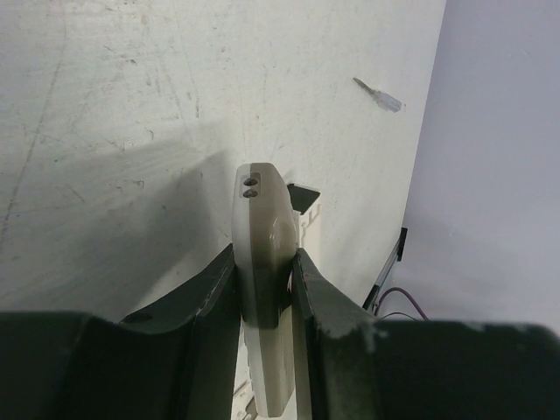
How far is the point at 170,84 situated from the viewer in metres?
0.12

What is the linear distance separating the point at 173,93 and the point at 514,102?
0.66m

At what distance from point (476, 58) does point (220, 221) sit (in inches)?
24.31

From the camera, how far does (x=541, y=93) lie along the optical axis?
0.56 m

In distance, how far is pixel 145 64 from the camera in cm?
11.1

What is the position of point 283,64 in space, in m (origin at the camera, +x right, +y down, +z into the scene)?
(0.003, -0.079, 0.181)

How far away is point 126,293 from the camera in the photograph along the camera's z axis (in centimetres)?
12.9

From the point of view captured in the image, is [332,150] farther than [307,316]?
Yes

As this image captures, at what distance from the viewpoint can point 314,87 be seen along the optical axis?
0.721 ft

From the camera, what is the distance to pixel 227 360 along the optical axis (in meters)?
0.11

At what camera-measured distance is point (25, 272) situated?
95 mm

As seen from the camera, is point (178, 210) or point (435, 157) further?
point (435, 157)

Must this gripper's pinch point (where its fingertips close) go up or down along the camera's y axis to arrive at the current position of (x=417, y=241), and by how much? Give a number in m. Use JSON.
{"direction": "down", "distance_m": 0.048}

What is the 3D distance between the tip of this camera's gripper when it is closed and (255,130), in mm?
66

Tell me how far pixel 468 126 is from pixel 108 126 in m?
0.68

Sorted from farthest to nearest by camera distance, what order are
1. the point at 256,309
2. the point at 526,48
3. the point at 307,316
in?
the point at 526,48 > the point at 256,309 > the point at 307,316

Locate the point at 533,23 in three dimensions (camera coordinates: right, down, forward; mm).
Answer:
(396, -296, 529)

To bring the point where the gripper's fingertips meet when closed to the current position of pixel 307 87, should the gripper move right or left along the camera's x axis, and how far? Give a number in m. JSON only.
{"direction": "right", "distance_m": 0.023}

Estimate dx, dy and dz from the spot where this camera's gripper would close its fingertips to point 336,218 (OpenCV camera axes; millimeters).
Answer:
(61, -13, 184)

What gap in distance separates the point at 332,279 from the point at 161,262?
26.0 cm

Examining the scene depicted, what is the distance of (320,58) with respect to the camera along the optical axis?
0.22 m

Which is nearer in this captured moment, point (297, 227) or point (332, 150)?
point (297, 227)

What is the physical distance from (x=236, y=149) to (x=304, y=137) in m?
0.07

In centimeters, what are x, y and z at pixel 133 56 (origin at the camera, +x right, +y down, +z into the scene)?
(-4.5, -4.9, 10.6)

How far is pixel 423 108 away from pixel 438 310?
0.50 meters

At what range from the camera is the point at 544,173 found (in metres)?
0.60

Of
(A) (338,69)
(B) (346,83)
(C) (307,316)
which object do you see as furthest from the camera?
(B) (346,83)
